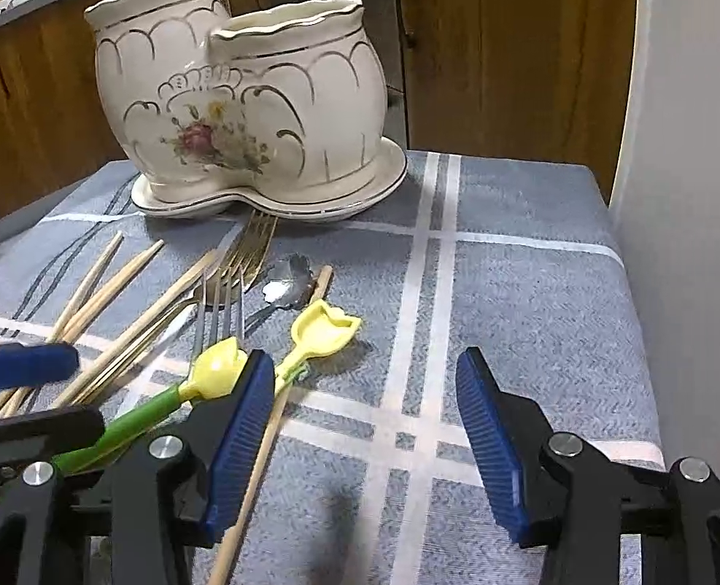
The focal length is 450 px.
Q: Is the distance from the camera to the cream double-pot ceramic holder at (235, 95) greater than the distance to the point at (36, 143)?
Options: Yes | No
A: No
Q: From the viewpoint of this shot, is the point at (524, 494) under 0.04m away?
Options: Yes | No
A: No
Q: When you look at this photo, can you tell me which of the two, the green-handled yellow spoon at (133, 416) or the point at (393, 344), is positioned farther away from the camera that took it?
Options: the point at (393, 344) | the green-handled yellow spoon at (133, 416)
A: the point at (393, 344)
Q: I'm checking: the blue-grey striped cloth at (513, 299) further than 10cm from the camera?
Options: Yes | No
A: Yes
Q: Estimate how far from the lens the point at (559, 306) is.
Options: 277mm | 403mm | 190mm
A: 190mm
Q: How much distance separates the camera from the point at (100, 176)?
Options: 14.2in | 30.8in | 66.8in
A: 14.2in
